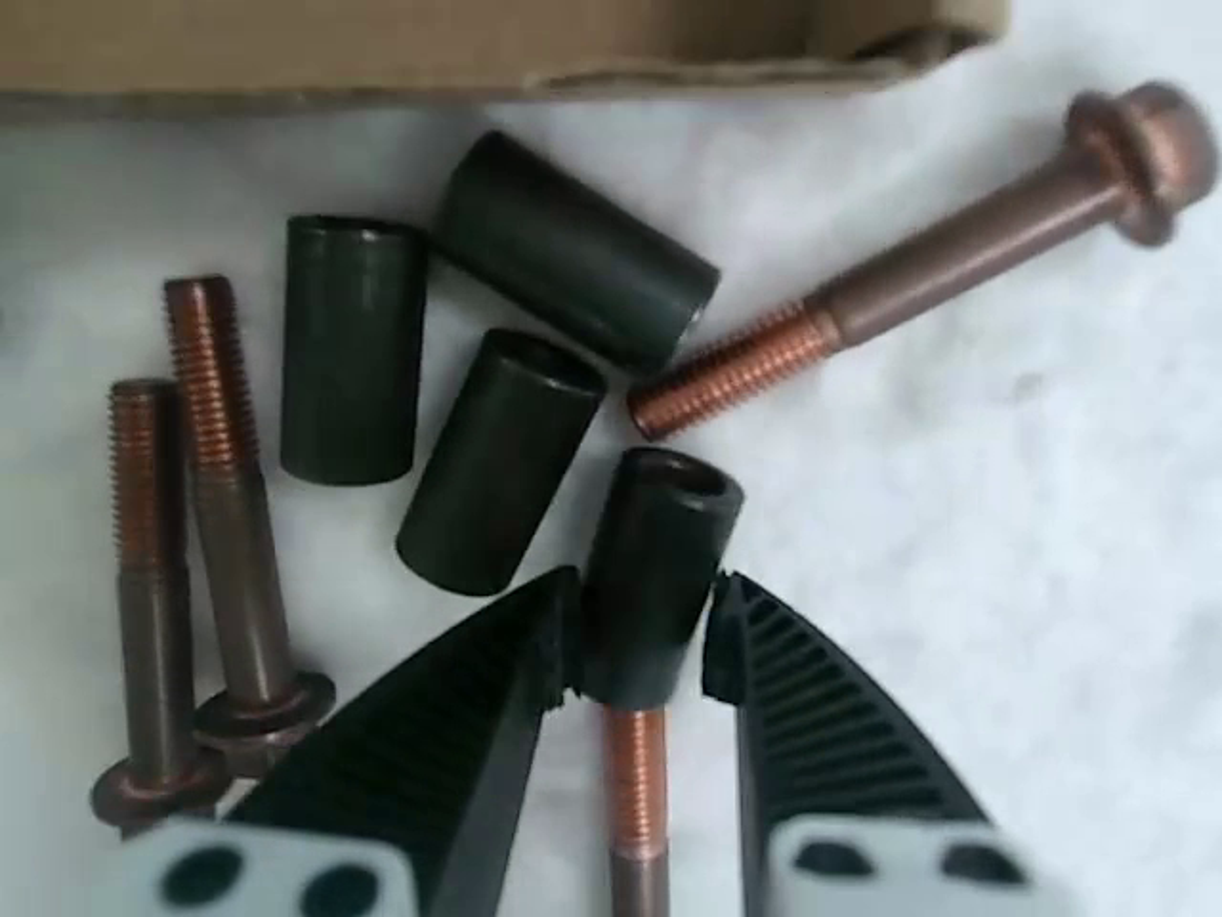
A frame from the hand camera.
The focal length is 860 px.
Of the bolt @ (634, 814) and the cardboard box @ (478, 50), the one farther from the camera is the bolt.
